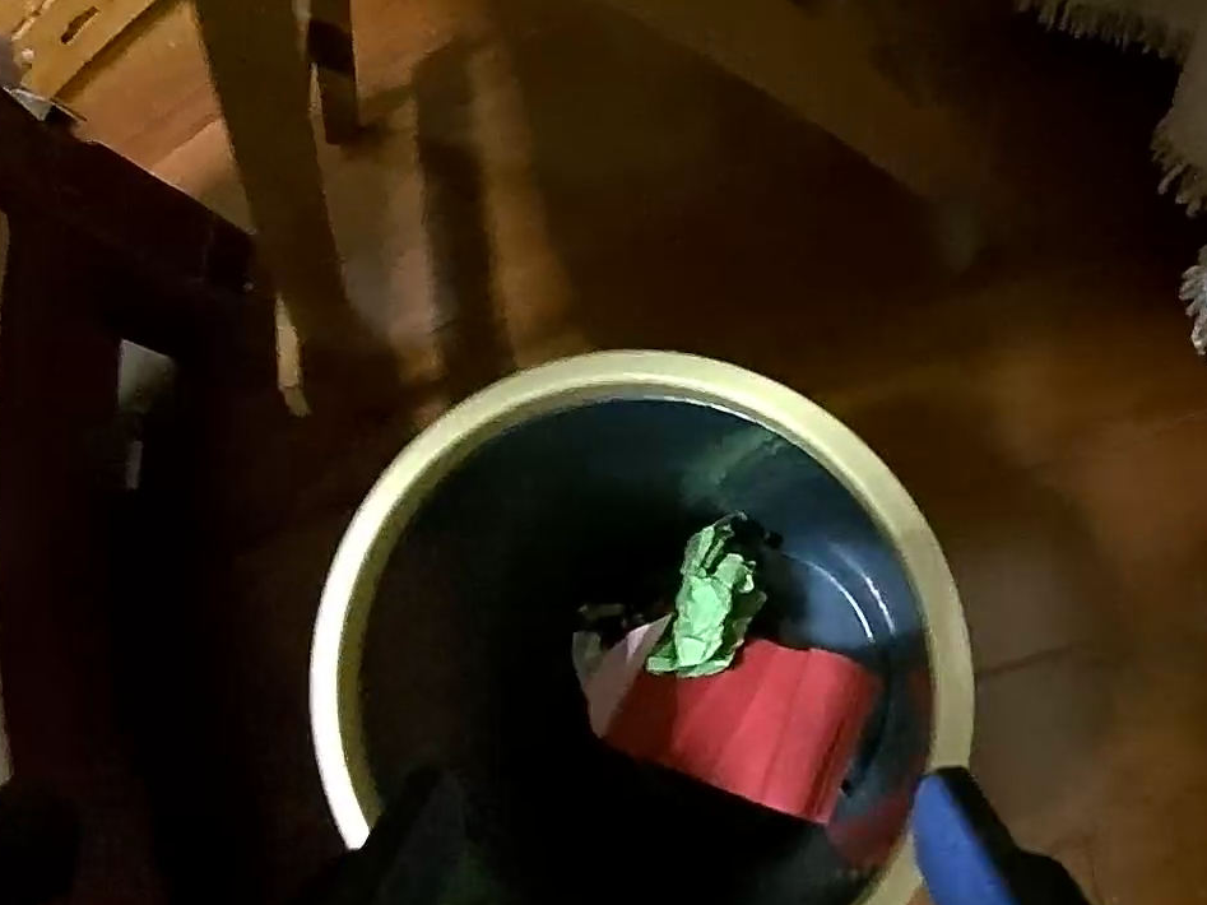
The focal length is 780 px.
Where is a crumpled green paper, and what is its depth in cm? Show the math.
Position in the image: (715, 613)
Opposite edges: (677, 589), (756, 616)
Span in the image = √((756 - 677)² + (616 - 589)²) = 83 px
Physical span ≈ 4.7 cm
Distance = focal length · physical span / span in the image = 780 · 4.7 / 83 = 44.2 cm
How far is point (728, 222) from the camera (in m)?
0.525
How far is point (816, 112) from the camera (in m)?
0.305
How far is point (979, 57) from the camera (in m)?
0.471
